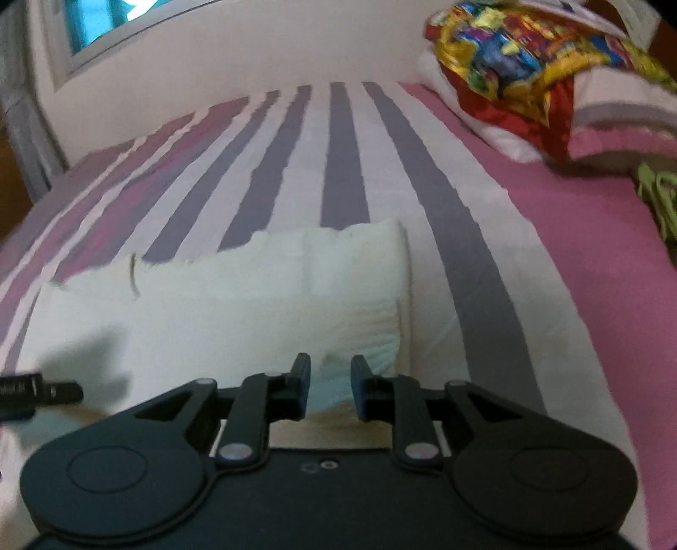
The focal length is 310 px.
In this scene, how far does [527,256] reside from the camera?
23.9cm

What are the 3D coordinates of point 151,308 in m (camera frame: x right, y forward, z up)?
(-0.158, 0.240, -0.020)

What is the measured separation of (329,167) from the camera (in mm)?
395

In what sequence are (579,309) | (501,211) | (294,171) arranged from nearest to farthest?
(579,309)
(501,211)
(294,171)

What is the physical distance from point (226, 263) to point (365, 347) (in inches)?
5.87

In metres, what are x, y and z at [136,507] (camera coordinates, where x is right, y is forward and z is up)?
(-0.033, 0.035, -0.037)

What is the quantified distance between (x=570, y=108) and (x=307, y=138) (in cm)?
41.6

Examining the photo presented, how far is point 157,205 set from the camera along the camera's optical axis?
40.4 centimetres

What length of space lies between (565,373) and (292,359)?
18.6cm

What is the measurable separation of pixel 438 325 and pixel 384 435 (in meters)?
0.085

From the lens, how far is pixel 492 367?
0.578 feet

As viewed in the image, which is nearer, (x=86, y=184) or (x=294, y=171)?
(x=294, y=171)

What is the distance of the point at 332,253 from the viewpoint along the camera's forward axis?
0.245 m

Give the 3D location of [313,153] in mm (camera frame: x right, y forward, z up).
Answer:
(-29, 437, 197)

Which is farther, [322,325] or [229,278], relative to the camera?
[229,278]

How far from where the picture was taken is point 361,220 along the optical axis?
29.6 cm

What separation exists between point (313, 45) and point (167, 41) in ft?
1.679

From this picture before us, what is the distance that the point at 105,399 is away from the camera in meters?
0.183

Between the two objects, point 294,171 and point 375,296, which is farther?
point 294,171

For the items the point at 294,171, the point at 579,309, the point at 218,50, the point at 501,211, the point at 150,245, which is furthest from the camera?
the point at 218,50

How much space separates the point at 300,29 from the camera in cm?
73.6

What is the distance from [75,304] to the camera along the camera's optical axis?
249 mm

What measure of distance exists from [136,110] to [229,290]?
110.8 cm
